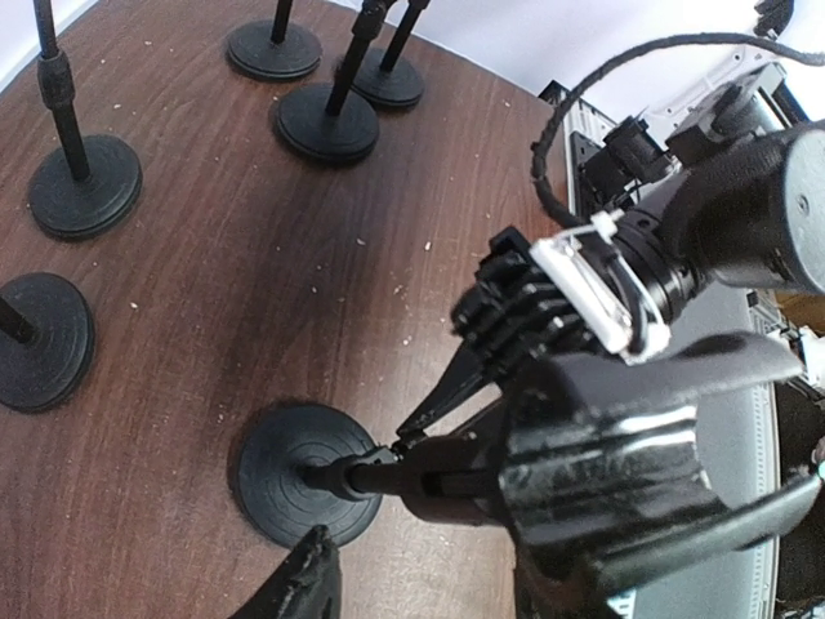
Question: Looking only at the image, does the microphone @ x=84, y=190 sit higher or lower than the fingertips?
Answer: In the image, the microphone @ x=84, y=190 appears higher than the fingertips.

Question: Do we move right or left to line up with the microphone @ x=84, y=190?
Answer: Should be left.

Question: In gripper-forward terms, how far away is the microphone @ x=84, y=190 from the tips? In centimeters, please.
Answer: 23.2 centimeters ahead.

